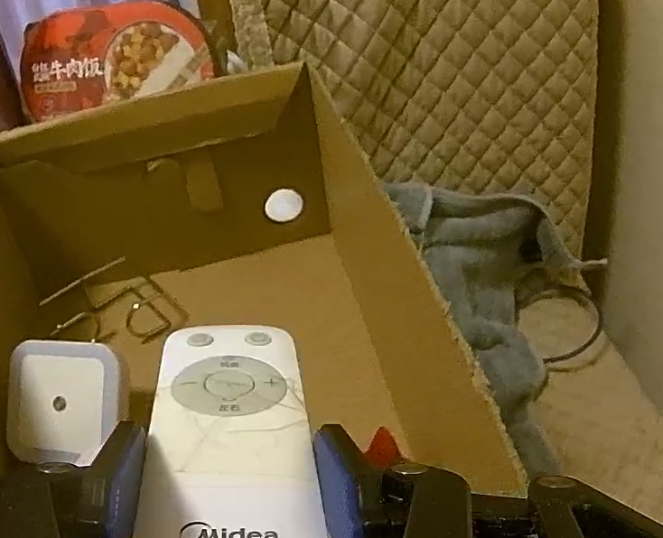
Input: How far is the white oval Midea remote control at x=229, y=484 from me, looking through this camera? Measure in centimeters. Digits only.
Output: 12.8
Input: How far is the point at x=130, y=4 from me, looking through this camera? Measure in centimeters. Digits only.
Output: 53.9
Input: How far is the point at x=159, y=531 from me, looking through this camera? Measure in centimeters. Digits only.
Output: 11.7
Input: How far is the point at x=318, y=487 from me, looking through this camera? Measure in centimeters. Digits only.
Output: 12.9
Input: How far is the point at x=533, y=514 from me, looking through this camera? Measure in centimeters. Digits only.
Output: 8.5
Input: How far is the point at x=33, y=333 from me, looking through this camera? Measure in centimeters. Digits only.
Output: 39.7
